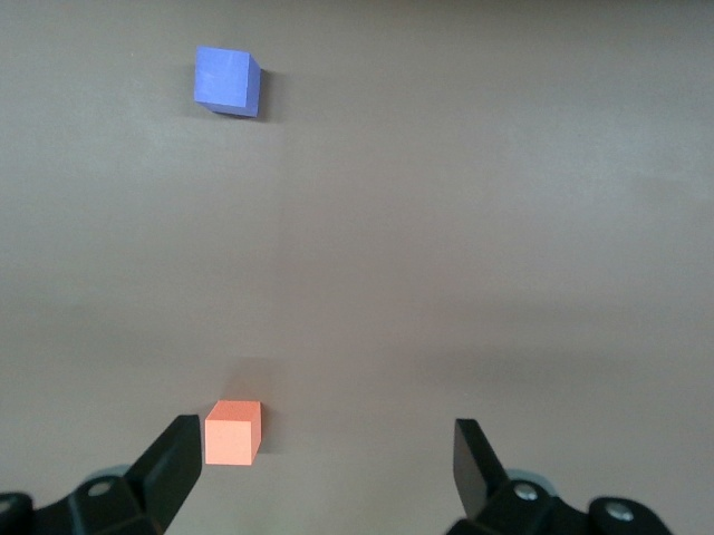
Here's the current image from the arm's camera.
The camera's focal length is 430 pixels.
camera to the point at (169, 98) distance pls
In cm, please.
54.2 cm

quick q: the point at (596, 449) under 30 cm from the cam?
Nope

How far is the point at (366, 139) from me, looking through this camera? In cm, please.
55.5 cm

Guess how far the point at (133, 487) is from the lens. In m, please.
0.114 m

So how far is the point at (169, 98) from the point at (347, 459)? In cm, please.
55.1 cm

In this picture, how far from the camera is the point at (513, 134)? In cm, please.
55.7 cm

